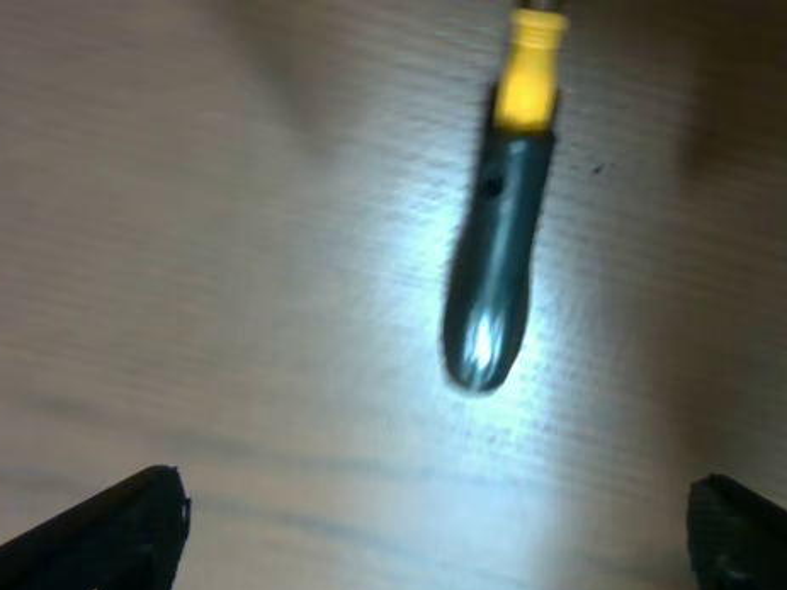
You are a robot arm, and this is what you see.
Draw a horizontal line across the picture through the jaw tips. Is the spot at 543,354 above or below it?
above

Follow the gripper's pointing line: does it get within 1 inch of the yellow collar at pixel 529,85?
no

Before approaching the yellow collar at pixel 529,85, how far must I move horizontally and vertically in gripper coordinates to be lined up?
right: 0.8 inches / up: 2.5 inches

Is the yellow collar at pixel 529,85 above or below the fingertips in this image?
above

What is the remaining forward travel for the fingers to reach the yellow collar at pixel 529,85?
2.2 inches

